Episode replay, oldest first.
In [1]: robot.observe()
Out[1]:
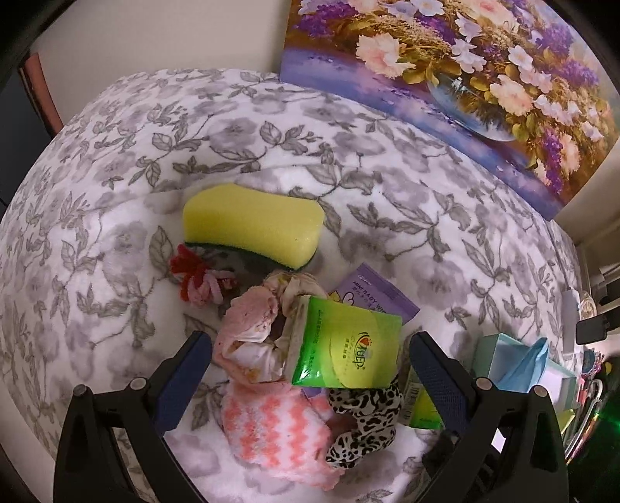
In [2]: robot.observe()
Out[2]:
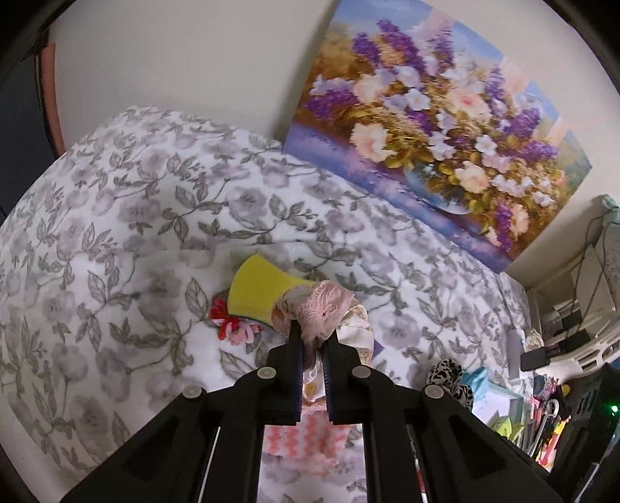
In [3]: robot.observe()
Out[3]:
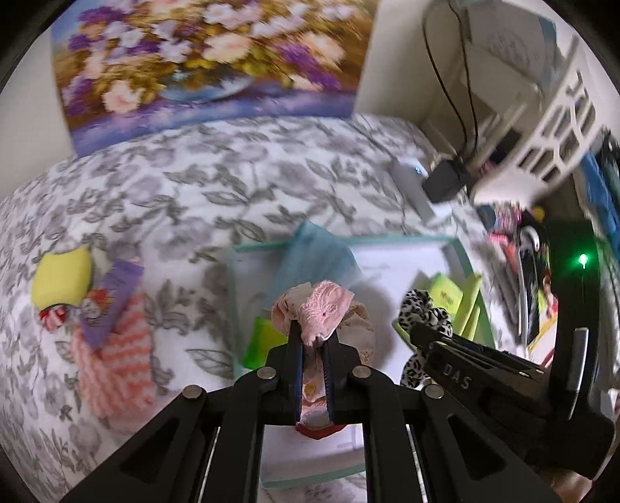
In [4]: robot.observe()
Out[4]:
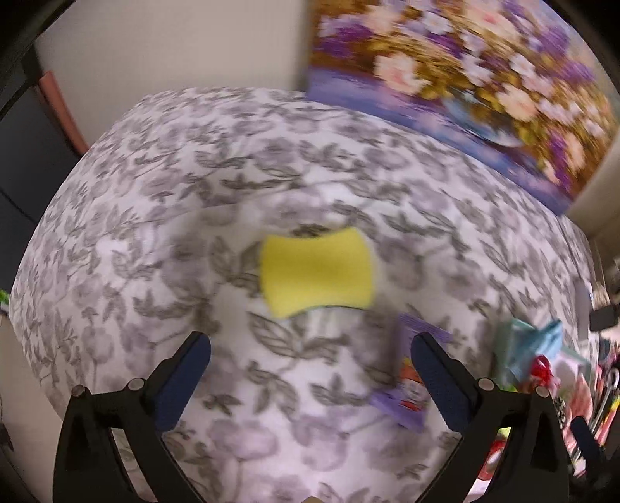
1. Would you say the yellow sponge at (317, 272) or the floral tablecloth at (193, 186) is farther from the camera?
The floral tablecloth.
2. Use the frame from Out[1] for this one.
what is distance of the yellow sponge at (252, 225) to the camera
5.7 inches.
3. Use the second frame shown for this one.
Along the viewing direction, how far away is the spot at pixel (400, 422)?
2.1 inches.
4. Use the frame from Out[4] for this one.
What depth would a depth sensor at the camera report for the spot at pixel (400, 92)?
11.2 inches.
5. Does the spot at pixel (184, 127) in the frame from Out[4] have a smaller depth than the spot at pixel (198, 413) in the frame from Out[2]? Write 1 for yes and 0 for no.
0
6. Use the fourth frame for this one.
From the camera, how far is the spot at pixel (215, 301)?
8.5 inches.
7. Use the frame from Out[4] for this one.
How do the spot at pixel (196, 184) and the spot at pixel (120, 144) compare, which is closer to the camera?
The spot at pixel (196, 184).
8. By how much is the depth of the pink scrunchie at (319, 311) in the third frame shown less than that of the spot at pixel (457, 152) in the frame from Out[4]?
7.6 inches.
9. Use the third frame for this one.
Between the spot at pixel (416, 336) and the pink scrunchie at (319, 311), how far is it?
3.8 inches.
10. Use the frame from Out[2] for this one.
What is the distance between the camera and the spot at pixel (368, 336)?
5.5 inches.
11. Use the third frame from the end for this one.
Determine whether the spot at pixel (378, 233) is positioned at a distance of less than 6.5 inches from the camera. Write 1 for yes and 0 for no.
0
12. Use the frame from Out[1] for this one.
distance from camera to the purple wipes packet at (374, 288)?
7.0 inches.
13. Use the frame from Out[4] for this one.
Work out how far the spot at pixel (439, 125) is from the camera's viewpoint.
11.9 inches.
